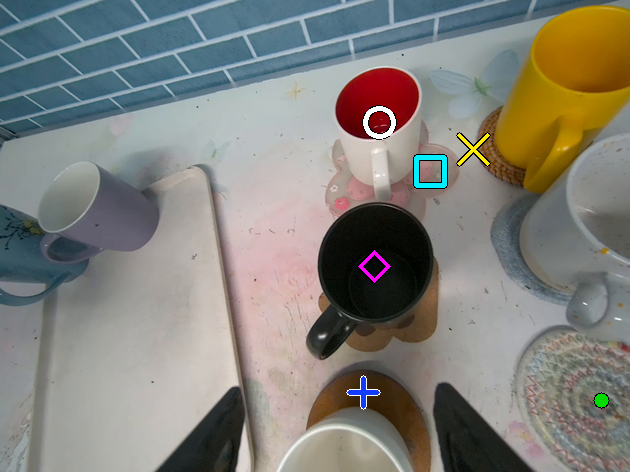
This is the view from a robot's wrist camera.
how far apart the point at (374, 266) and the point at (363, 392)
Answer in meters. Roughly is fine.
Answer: 0.11
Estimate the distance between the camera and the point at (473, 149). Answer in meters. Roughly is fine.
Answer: 0.30
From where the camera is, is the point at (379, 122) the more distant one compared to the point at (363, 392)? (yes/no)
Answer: yes
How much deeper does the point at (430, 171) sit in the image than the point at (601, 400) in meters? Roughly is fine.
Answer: 0.11
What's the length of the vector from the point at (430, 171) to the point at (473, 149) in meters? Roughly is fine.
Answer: 0.06
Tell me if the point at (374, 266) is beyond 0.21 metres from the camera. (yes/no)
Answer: yes
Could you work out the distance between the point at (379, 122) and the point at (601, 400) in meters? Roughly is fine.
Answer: 0.31
